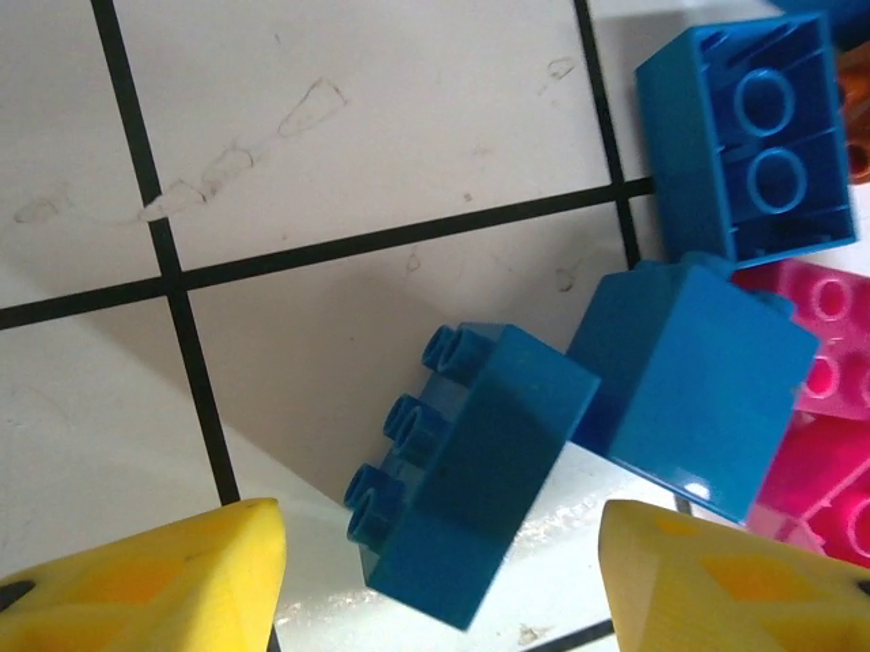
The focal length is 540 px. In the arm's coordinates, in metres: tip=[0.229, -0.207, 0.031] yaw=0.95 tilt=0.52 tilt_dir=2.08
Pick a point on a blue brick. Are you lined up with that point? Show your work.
Blue brick: at (469, 469)
Where the gripper would land: (440, 524)
Error right in the image ≈ 0.003 m
Error up in the image ≈ 0.011 m
Image right, in the arm's axes = (cos(yaw), sin(yaw)) = (cos(0.95), sin(0.95)) = (0.582, 0.813)
Image up, in the arm's axes = (-sin(yaw), cos(yaw)) = (-0.813, 0.582)
Move = error right × image right + error up × image up = 0.003 × (0.582, 0.813) + 0.011 × (-0.813, 0.582) = (-0.007, 0.009) m
New position = tip + move = (0.229, -0.207) + (-0.007, 0.009) = (0.222, -0.198) m
Distance to move = √((-0.007)² + 0.009²) = 0.011 m
Lined up (within 0.02 m)? 0.011 < 0.02, so yes
